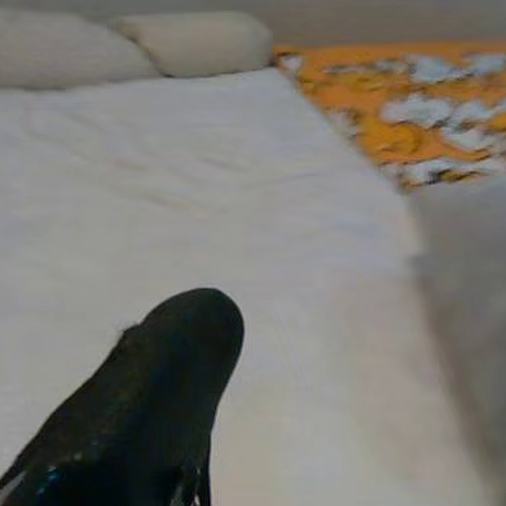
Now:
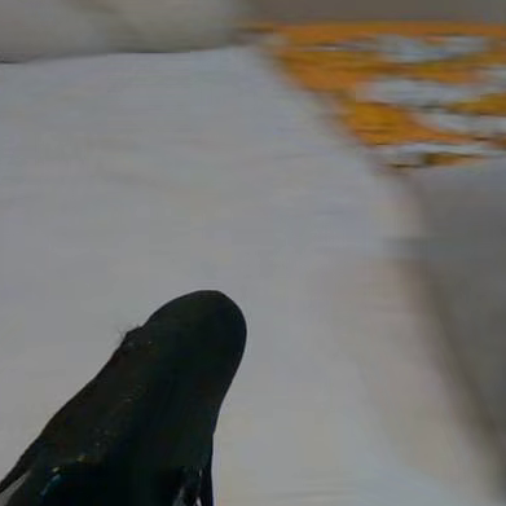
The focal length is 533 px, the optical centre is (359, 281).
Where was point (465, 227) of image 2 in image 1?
[466, 244]
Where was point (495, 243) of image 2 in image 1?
[495, 261]
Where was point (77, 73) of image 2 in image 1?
[101, 98]
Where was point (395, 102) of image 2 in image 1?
[409, 121]
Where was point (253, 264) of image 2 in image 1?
[258, 283]
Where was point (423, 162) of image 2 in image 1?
[433, 179]
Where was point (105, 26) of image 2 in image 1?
[129, 53]
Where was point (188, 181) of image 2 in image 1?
[200, 201]
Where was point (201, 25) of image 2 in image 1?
[221, 50]
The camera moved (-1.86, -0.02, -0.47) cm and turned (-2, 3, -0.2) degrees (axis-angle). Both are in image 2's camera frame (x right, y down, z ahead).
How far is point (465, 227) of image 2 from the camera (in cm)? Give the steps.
In image 1: (466, 244)
Lens distortion: small
Corrected for the turn = (466, 244) rotated by (2, -3, 0.2) degrees = (438, 226)
Disparity in x = 438 - 465 = -27 px
Pixels from centre = 438 - 359 = 79 px
Depth = (focal length * move right - pixels from centre * move ahead) / disparity = (533 * (-1.86) - 79 * (-0.47)) / (-27) = (-991.38 - (-37.13)) / (-27) = -954.25 / (-27) = 35.3 cm
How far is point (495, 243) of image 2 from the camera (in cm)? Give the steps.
In image 1: (495, 261)
Lens distortion: small
Corrected for the turn = (495, 261) rotated by (2, -3, 0.2) degrees = (466, 243)
Disparity in x = 466 - 495 = -29 px
Pixels from centre = 466 - 359 = 107 px
Depth = (focal length * move right - pixels from centre * move ahead) / disparity = (533 * (-1.86) - 107 * (-0.47)) / (-29) = (-991.38 - (-50.29)) / (-29) = -941.09 / (-29) = 32.5 cm
